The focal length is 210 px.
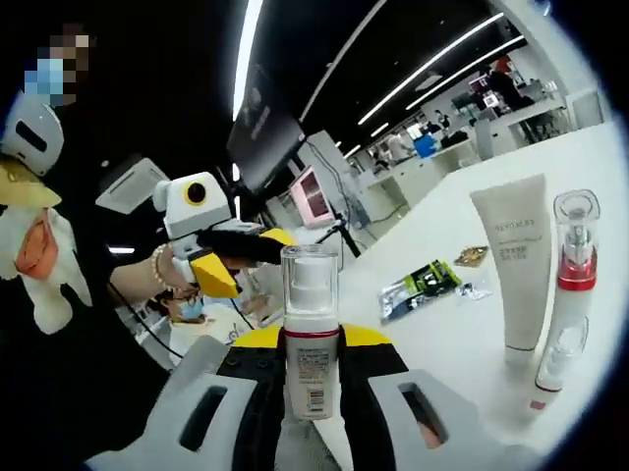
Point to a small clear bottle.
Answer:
(555,363)

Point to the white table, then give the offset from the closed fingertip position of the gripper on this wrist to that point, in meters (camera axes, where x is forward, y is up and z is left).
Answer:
(463, 333), offset (0.069, -0.074, -0.189)

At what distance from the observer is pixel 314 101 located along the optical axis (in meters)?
3.39

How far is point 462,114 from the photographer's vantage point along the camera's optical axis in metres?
3.37

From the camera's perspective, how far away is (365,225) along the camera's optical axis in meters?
4.06

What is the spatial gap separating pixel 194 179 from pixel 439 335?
1.207 ft

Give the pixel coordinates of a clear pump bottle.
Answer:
(576, 245)

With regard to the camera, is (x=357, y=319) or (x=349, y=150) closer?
(x=357, y=319)

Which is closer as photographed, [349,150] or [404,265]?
[404,265]

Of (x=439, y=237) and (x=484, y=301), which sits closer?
(x=484, y=301)

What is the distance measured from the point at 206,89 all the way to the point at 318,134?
11.396 feet

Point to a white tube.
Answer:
(516, 265)

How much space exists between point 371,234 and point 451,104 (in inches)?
157.06

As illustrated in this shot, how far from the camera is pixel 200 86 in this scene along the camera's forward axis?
5.428 feet

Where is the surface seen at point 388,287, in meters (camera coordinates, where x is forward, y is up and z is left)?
(0.426, -0.113, -0.169)

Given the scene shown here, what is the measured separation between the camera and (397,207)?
3711 millimetres

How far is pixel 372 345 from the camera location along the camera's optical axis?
0.08 m

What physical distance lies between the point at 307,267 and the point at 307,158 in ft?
16.22

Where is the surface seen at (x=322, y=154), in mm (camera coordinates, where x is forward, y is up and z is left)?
(4784, 1973, -271)

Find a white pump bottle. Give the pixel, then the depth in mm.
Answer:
[310,368], 93 mm

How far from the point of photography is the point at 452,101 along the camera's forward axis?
3.39 m

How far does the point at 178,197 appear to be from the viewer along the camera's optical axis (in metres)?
0.19
